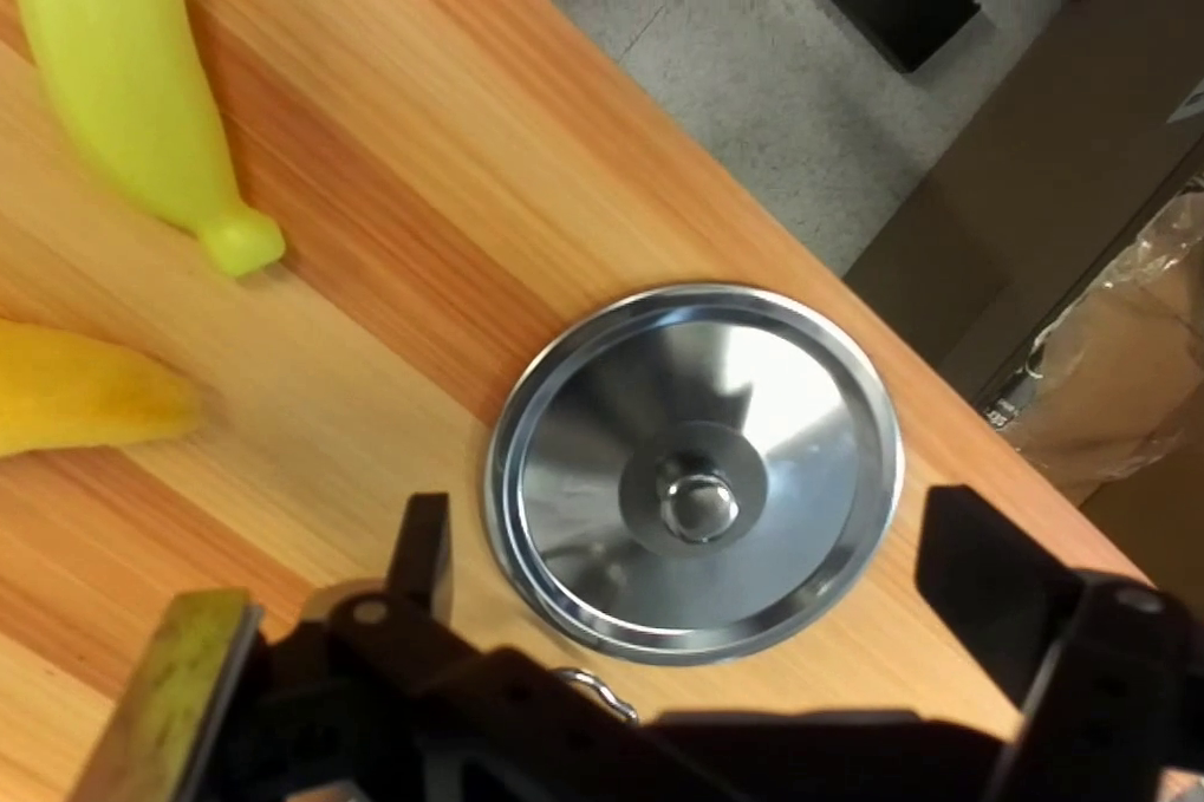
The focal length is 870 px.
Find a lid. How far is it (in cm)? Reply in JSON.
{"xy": [691, 482], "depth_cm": 21.0}
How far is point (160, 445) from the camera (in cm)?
20.6
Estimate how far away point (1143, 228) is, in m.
0.395
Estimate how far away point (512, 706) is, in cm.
8.8
